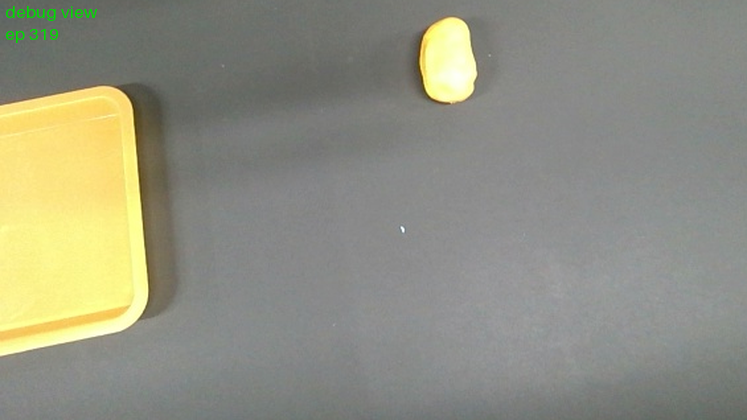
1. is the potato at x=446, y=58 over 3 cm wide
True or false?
True.
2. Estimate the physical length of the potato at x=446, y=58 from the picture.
Around 9.0 cm, longest side.
